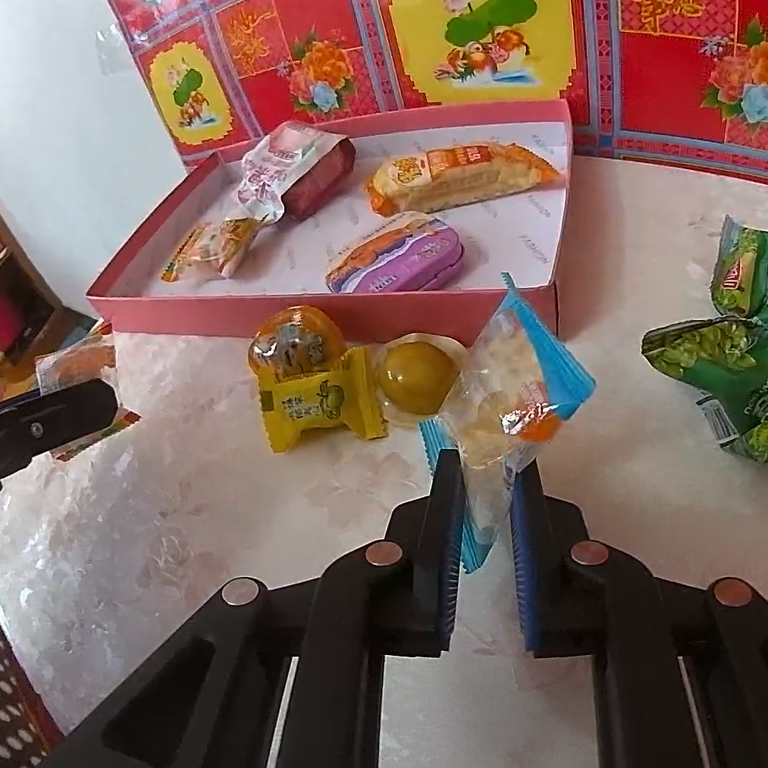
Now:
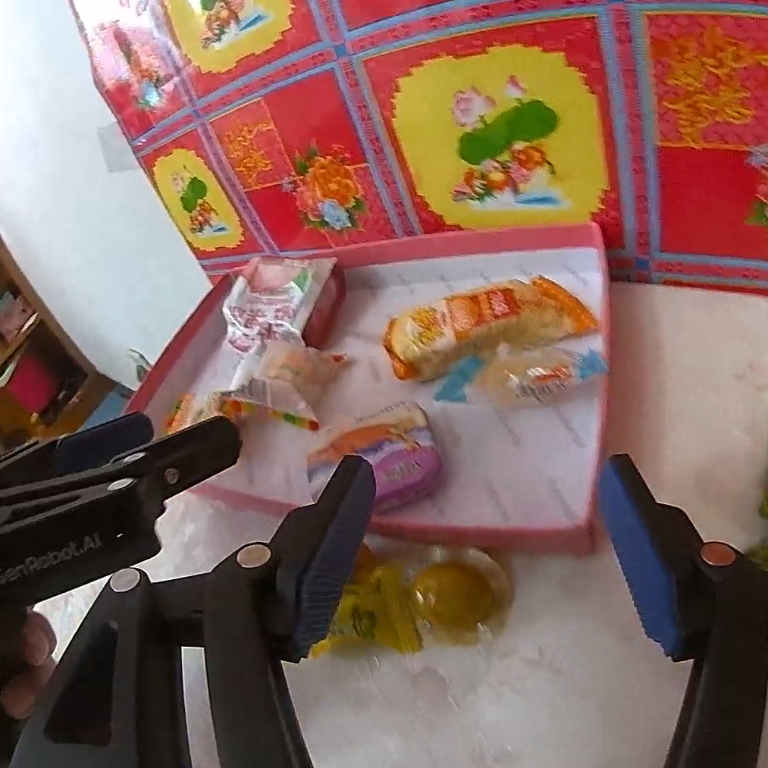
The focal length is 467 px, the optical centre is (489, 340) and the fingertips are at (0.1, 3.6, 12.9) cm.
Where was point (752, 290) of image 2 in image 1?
[706, 170]
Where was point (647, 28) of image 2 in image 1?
out of view
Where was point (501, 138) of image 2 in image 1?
[485, 22]
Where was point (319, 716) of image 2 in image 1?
[276, 521]
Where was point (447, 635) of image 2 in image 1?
[412, 418]
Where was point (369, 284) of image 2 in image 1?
[352, 156]
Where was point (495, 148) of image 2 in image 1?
[479, 32]
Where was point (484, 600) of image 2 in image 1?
[450, 376]
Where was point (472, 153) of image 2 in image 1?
[458, 36]
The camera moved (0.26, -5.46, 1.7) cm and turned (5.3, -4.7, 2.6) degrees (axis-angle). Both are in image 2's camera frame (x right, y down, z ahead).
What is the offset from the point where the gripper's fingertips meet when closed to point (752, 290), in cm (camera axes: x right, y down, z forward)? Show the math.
Same point in image 1: (706, 170)
Lens distortion: too large to triangulate
Estimated depth ≈ 20.9 cm
Right of the camera ≈ 13.4 cm
Down from the camera ≈ -2.5 cm
From the fingertips = (right, down, depth) − fingertips = (13.4, -2.5, 20.9) − (0.1, 3.6, 12.9) = (13.3, -6.1, 8.0) cm
Would the fingertips close on that exact spot? no
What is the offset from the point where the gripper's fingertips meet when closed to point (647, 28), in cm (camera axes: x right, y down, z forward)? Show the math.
Same point in image 1: out of view, so can't triangulate
Estimated depth ≈ 14.2 cm
Right of the camera ≈ 6.1 cm
Down from the camera ≈ -12.0 cm
From the fingertips = (right, down, depth) − fingertips = (6.1, -12.0, 14.2) − (0.1, 3.6, 12.9) = (6.0, -15.6, 1.3) cm
Would the fingertips close on that exact spot? no
